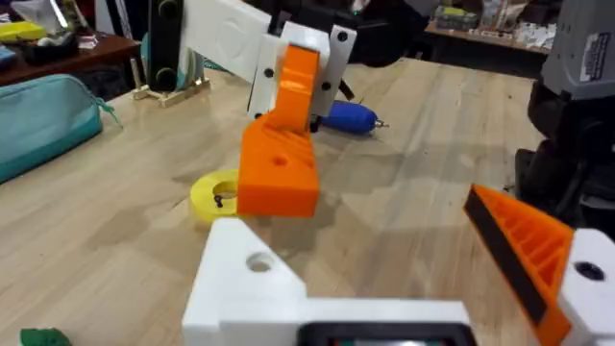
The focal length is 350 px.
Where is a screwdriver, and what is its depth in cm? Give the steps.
Position in the image: (348, 118)
Edge pixels: (352, 134), (359, 104)
Apparent size = sqrt((359 - 352)^2 + (134 - 104)^2) = 31 px
True size ≈ 5.0 cm
Depth = focal length * true size / apparent size = 350 * 5.0 / 31 = 56.5 cm
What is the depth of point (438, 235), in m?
0.399
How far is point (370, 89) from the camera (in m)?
0.743
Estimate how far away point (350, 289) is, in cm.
33.6
